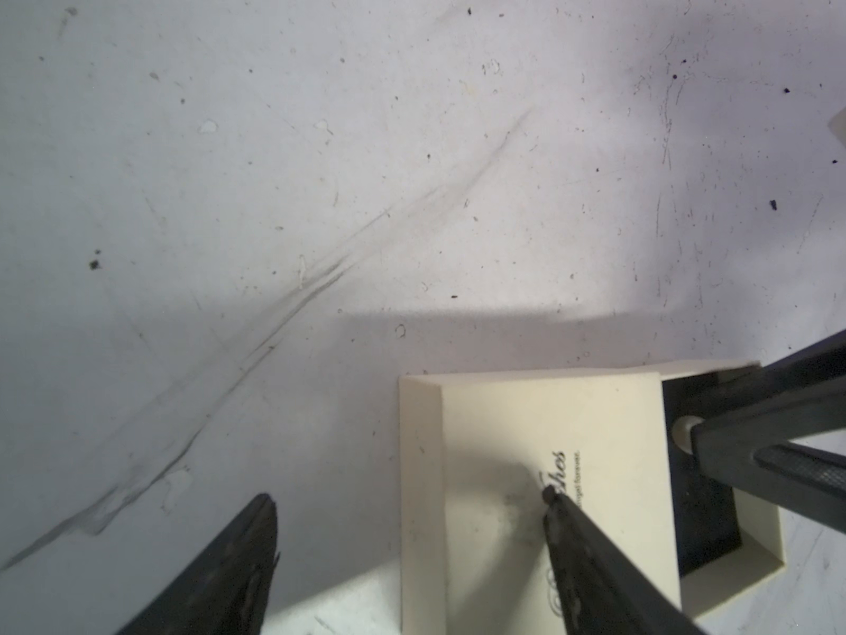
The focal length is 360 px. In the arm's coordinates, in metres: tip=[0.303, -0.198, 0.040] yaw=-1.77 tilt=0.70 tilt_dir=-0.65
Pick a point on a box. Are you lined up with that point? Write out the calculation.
Box: pixel (497, 440)
Spot straight below the gripper: (416, 515)
Error right in the picture ≈ 0.019 m
Error up in the picture ≈ 0.019 m
Picture right, in the arm's axes = (cos(yaw), sin(yaw)) = (cos(-1.77), sin(-1.77)) = (-0.198, -0.980)
Picture up, in the arm's axes = (-sin(yaw), cos(yaw)) = (0.980, -0.198)
Move = error right × picture right + error up × picture up = 0.019 × (-0.198, -0.980) + 0.019 × (0.980, -0.198) = (0.015, -0.022) m
Target = tip + move = (0.303, -0.198) + (0.015, -0.022) = (0.318, -0.220) m
Length of the move = √(0.015² + (-0.022)²) = 0.027 m
Lined up (within 0.02 m)? 0.027 ≥ 0.02, so no
